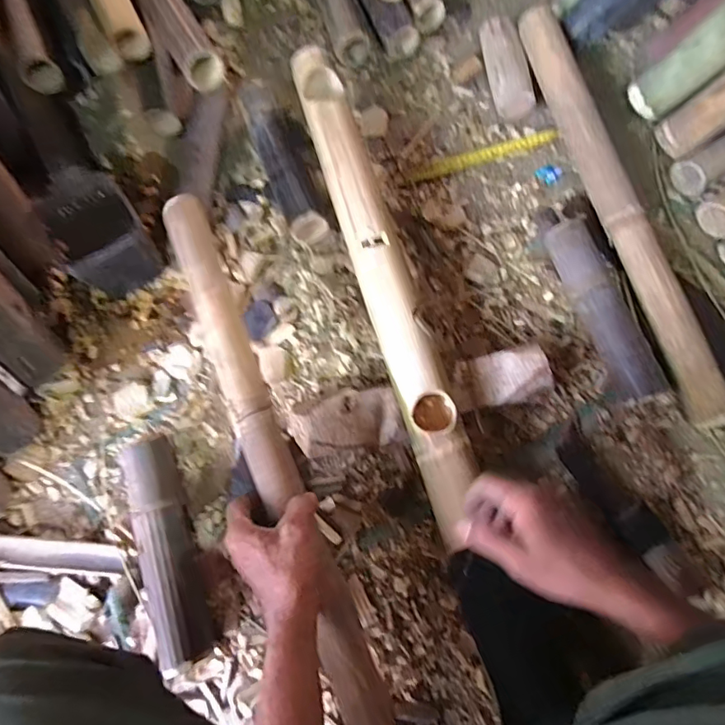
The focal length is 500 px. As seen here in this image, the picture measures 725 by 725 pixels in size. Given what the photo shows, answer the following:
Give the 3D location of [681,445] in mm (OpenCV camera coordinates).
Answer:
(415, 108, 650)

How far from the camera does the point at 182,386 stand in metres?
0.673

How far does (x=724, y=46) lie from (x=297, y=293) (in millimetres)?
656

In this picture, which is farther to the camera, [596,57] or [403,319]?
[596,57]

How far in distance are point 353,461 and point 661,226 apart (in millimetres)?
571

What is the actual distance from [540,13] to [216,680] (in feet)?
3.304

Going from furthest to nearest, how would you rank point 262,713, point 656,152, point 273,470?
point 656,152 → point 273,470 → point 262,713

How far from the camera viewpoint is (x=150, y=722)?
0.393m

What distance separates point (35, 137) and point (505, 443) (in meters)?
0.791

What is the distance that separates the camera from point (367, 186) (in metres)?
0.637

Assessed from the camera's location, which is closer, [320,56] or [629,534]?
[629,534]

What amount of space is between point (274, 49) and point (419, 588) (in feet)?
2.813

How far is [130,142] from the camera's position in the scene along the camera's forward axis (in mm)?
786

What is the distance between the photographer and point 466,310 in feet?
2.289

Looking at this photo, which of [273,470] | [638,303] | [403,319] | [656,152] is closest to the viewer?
[273,470]

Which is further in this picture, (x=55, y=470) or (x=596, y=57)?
(x=596, y=57)

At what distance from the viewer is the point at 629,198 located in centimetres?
67.7

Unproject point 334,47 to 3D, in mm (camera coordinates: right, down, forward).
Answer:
(-45, -502, 795)

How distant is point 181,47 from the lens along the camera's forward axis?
0.605m

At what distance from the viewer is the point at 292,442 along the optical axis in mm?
634

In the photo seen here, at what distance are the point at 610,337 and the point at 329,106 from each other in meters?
0.474

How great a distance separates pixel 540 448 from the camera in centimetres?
64.7

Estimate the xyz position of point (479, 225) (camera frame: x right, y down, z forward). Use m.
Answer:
(0.174, -0.205, 0.745)
